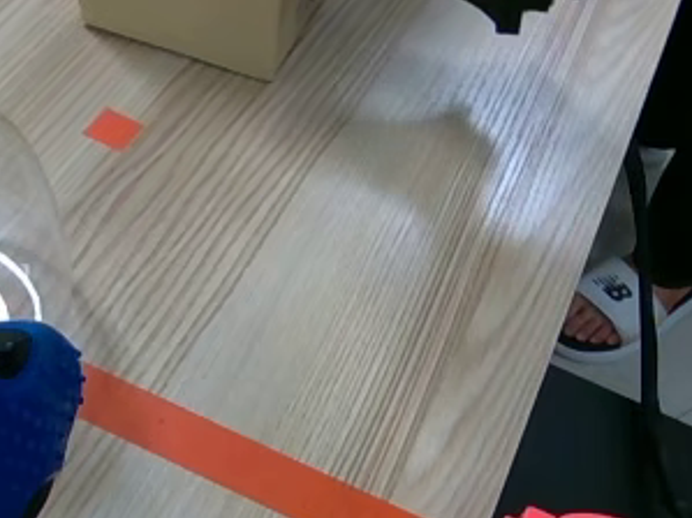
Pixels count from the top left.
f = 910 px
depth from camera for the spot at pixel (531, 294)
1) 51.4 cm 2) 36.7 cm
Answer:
2
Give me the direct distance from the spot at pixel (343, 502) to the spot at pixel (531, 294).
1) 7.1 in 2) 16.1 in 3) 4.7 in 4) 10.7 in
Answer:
3
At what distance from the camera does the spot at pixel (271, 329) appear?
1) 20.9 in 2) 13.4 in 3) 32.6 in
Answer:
2
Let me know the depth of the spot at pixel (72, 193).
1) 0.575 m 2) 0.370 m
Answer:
2
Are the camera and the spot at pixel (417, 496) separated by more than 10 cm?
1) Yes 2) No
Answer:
1
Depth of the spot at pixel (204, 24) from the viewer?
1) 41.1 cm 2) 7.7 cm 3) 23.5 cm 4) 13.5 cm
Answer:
1
